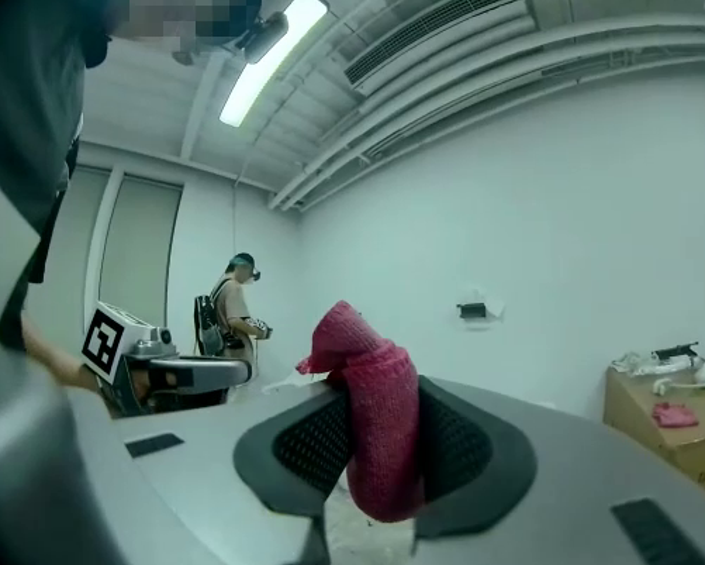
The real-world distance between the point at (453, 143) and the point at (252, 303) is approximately 2.6 m.
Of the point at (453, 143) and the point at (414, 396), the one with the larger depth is the point at (453, 143).
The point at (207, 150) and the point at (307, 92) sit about 1.3 m from each other.
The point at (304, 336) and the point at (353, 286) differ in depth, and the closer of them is the point at (353, 286).
